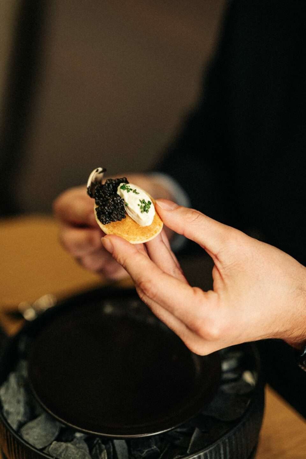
depth from camera for the black caviar
I need it in centimeters. Roughly is fine.
43
Is the spot at [265, 317] farther from the camera than the white cream quenelle? (Y/N)
N.
Please tell me the depth of the blini pancake as seen from the camera. I need it in centimeters. Roughly is fine.
43
how far is it the black caviar at [109, 201] to the blini pancake at [132, 228]
I need it in centimeters. Roughly is fine.
3
The spot at [251, 143] farther than the spot at [110, 309] by (centimeters)? Roughly is fine.
15
In this image, is the spot at [132, 338] over 90 cm away from the camera? (Y/N)
N.
